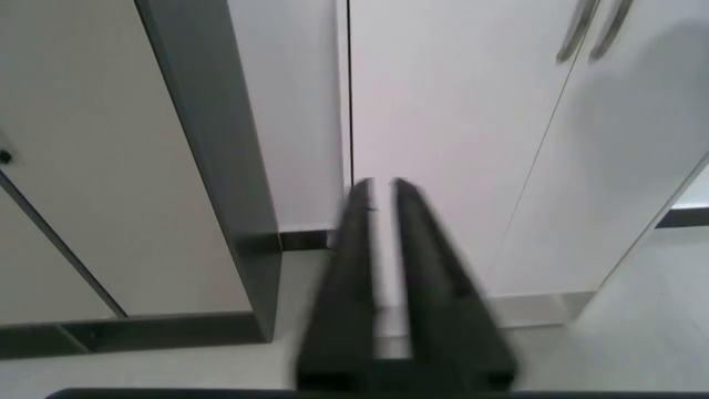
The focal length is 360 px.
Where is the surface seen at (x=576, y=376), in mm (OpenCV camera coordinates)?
(436, 337, 701)

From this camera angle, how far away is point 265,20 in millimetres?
574

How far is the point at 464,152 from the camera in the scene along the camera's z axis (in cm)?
44.9

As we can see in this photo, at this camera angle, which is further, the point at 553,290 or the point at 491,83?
the point at 553,290

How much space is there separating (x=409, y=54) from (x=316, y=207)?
1.733 ft

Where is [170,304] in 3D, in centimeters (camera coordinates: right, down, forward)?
(-32.1, 17.6, 63.2)

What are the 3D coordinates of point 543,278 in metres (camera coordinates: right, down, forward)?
(0.346, 0.136, 0.657)

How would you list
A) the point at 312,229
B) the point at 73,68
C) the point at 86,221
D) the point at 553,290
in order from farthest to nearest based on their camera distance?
the point at 312,229, the point at 553,290, the point at 86,221, the point at 73,68

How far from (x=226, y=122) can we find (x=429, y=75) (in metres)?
0.31

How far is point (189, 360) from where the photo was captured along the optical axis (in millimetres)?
729

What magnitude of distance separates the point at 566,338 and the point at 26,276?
986 mm

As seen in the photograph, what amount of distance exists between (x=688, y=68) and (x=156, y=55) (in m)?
0.56

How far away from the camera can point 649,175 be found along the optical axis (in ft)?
1.62

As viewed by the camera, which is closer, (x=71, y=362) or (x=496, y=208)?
(x=496, y=208)

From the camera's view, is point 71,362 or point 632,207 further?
point 71,362

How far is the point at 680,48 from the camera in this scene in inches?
14.62

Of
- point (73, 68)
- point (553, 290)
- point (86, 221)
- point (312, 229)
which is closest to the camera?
point (73, 68)

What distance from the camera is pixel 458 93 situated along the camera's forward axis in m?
0.39

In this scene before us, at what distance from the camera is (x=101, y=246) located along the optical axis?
0.52 metres

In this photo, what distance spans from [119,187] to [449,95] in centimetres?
41.7

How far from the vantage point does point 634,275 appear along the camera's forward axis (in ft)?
2.79

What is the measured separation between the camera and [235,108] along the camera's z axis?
1.895 feet

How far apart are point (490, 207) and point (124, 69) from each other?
0.47 m
